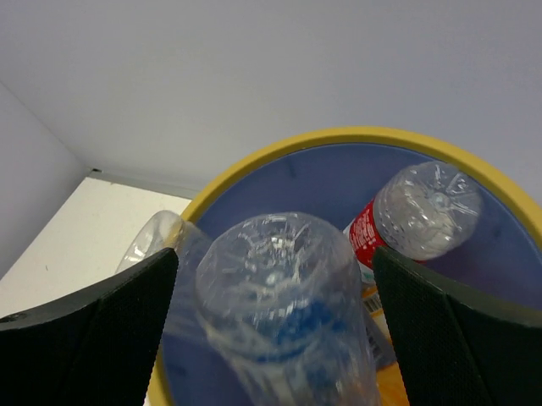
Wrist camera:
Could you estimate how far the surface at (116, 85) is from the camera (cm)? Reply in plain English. 50.5 cm or so.
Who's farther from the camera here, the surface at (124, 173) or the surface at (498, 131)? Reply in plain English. The surface at (124, 173) is further away.
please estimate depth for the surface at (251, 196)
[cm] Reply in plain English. Around 28.2 cm.
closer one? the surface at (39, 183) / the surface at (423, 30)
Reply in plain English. It's the surface at (423, 30).
